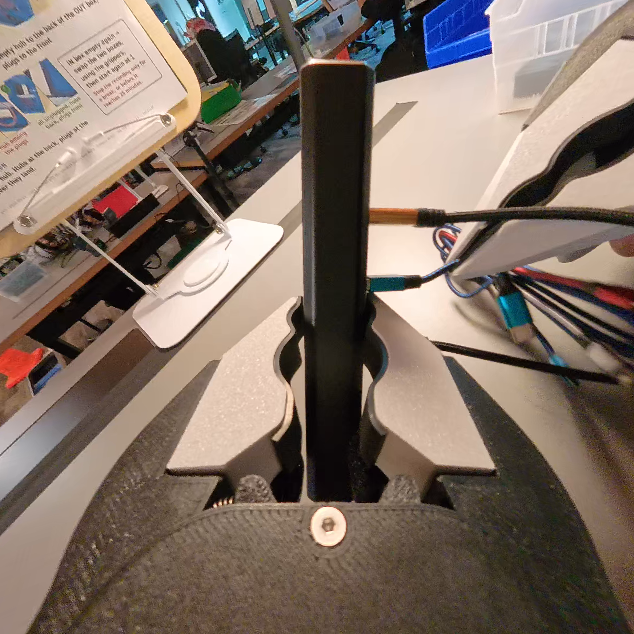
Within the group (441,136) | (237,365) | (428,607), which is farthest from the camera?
(441,136)

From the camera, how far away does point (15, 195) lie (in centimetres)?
32.7

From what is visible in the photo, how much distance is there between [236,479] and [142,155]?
42.8cm

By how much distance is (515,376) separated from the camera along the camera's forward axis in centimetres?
17.7

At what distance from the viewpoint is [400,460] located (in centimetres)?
6.5

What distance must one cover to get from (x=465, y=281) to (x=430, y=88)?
472 millimetres

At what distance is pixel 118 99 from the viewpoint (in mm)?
354

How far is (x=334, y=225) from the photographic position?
9.8 centimetres

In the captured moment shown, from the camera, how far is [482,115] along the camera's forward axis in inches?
15.31

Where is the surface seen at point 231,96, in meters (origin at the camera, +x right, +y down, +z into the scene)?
(-0.524, -1.368, 1.914)

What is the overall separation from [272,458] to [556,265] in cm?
24.4

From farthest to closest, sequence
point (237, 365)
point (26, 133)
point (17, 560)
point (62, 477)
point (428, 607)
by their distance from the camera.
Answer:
point (26, 133) > point (62, 477) > point (17, 560) > point (237, 365) > point (428, 607)

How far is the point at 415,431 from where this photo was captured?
0.069 metres

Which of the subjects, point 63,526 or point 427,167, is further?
point 427,167

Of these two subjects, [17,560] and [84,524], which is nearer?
[84,524]

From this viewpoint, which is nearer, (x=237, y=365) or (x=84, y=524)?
(x=84, y=524)

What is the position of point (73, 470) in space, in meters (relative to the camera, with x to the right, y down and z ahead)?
(-0.243, 0.155, 0.298)

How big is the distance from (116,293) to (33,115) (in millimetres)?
1810

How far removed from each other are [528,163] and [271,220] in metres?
0.386

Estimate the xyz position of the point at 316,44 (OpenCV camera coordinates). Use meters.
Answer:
(0.005, -1.794, 2.020)

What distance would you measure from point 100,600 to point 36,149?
444 mm

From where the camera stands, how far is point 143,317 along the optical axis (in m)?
0.431

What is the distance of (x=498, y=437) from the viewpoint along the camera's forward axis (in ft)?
0.220
